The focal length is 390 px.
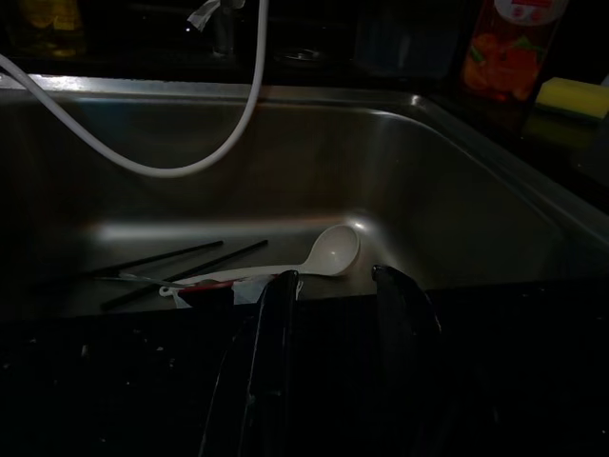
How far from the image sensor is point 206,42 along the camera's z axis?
0.52 metres

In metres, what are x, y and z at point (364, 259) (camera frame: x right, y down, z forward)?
(0.085, 0.049, 0.523)

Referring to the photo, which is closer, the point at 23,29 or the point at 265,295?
the point at 265,295

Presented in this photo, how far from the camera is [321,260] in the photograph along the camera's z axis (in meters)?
0.50

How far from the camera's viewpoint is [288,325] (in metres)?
0.08

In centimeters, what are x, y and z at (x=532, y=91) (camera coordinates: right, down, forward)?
(27.8, -15.9, 46.2)

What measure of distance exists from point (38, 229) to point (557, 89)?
620 mm

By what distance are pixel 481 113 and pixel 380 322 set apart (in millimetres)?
402

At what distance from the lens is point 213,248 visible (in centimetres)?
52.6

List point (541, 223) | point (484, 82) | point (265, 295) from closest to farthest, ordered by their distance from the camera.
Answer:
point (265, 295) → point (541, 223) → point (484, 82)

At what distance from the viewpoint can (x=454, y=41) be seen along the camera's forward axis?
0.51 m

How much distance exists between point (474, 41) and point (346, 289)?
332 mm

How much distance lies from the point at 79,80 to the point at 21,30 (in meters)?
0.09

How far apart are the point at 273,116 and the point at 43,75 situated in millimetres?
257

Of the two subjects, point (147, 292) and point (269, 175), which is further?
point (269, 175)

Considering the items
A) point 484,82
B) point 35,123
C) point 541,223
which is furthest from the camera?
point 484,82

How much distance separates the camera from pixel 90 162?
0.45m

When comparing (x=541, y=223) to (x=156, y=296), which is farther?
(x=156, y=296)

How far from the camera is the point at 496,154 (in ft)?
1.27

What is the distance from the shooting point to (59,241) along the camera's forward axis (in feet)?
1.53

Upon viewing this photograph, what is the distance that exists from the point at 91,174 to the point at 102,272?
4.68 inches

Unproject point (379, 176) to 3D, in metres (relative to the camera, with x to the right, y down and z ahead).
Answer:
(0.106, -0.064, 0.531)

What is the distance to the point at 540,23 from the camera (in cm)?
41.5
